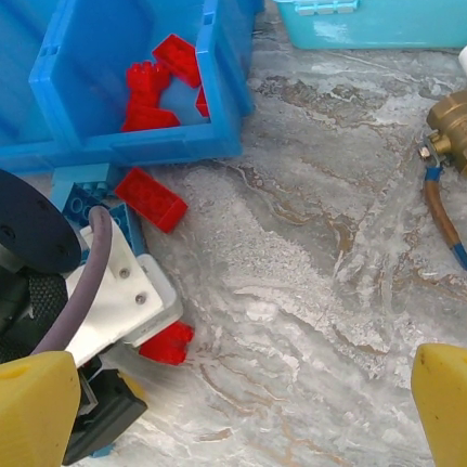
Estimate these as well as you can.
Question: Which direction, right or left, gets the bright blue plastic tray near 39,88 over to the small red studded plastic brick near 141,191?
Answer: Right.

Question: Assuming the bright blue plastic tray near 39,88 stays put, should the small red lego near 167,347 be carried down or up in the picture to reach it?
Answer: Up.

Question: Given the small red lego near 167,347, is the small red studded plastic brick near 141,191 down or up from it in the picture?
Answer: Up.

